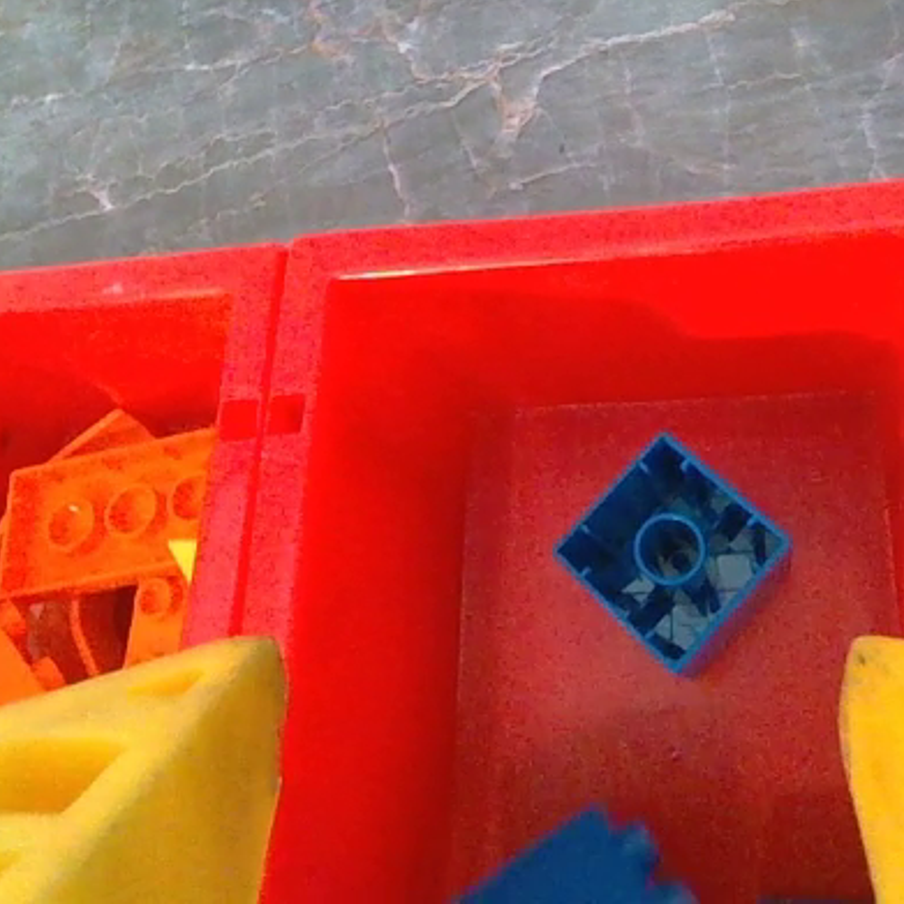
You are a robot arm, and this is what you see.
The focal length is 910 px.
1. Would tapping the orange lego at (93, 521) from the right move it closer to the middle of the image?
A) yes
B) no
B
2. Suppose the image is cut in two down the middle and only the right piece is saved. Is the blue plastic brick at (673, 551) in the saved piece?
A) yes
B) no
A
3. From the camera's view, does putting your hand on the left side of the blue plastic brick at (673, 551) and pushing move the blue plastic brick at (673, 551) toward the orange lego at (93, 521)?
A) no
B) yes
A
